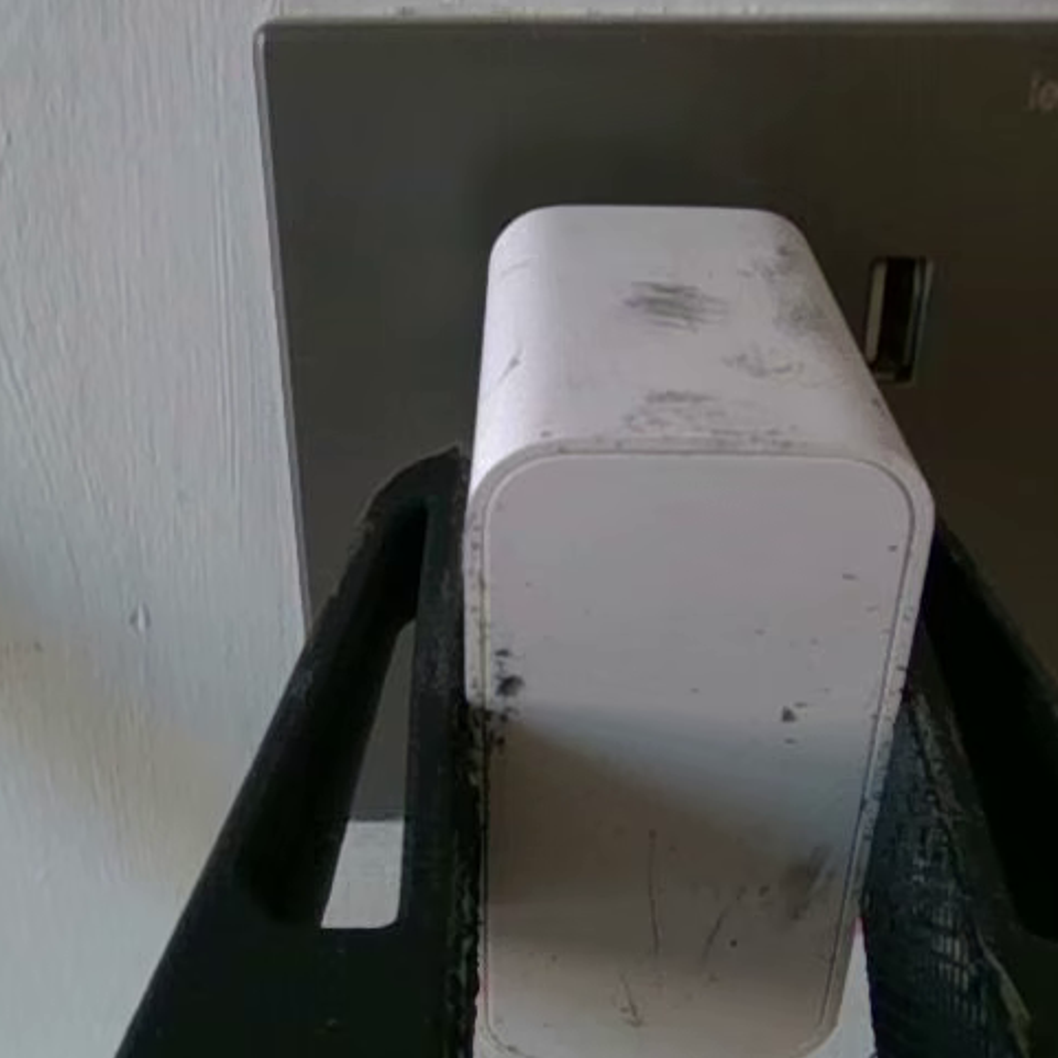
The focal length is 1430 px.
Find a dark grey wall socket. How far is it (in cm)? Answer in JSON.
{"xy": [1032, 243], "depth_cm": 13.6}
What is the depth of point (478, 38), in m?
0.13
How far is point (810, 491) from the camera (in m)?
0.09
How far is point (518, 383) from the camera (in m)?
0.10
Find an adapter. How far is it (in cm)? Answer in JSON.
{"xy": [689, 638], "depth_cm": 9.7}
